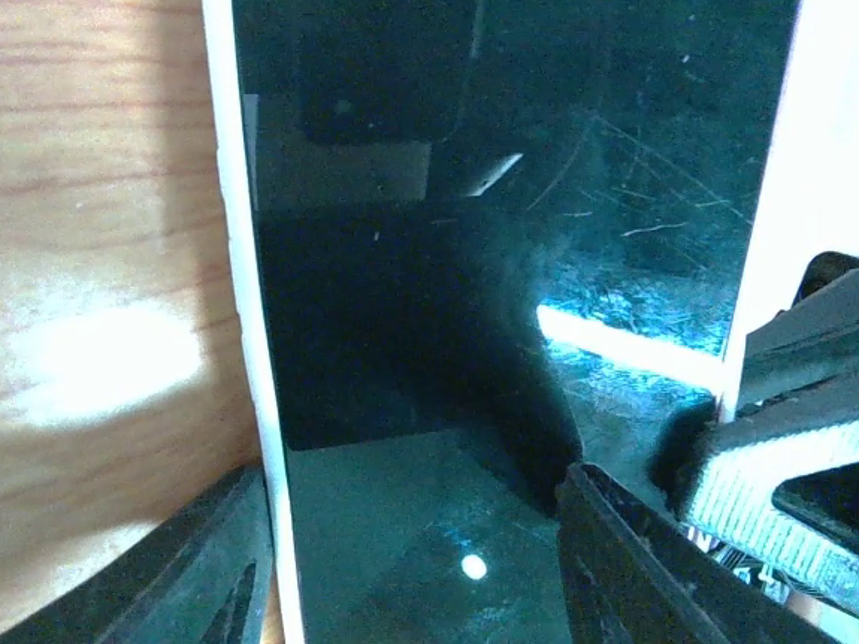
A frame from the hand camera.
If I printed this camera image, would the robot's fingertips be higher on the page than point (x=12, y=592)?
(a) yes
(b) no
(a)
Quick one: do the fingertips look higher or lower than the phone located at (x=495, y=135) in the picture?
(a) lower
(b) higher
(a)
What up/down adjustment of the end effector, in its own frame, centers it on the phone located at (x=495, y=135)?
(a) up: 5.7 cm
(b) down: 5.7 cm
(a)
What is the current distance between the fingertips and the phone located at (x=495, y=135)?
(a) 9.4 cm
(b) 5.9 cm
(b)
